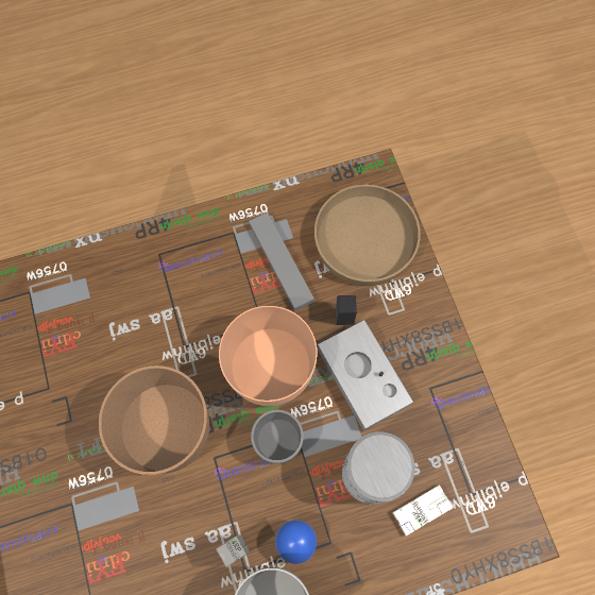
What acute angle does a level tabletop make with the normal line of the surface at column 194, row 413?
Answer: 90 deg
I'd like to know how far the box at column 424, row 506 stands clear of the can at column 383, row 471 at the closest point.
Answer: 1.5 cm
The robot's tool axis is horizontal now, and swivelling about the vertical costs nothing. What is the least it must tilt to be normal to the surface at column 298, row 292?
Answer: 90 deg
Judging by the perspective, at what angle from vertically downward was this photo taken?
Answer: 19 deg
